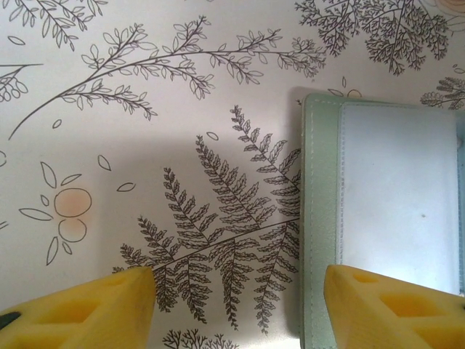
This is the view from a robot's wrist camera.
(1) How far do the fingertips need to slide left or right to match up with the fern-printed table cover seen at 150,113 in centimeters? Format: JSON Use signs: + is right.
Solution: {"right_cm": -3.5}
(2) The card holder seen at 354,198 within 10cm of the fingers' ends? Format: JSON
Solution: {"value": true}
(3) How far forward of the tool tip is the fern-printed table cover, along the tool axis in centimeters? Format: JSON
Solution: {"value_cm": 4.1}
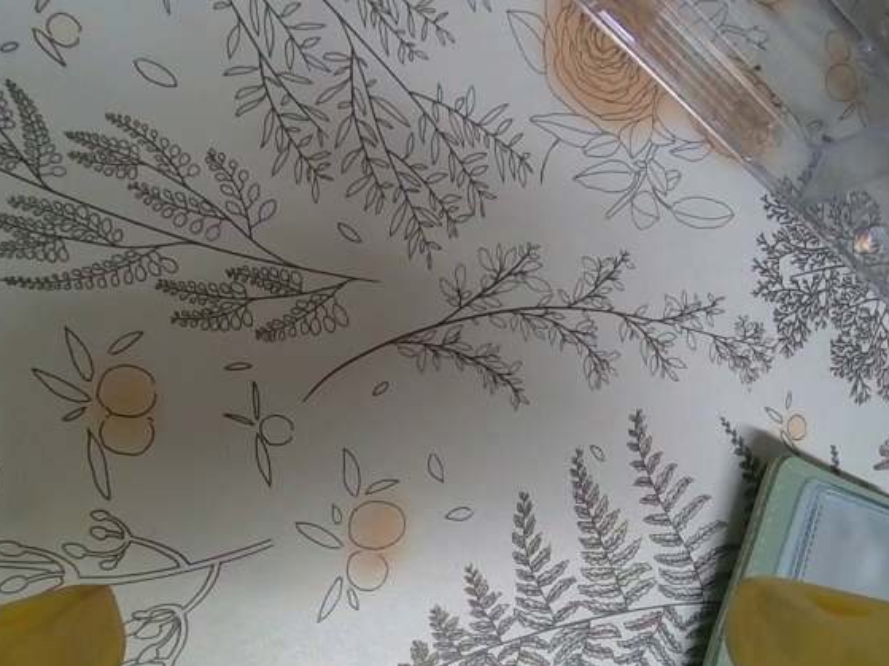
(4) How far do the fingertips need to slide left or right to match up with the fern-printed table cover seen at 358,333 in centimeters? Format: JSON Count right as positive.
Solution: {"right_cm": -1.4}
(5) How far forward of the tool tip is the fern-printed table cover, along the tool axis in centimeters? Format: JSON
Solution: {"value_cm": 5.5}
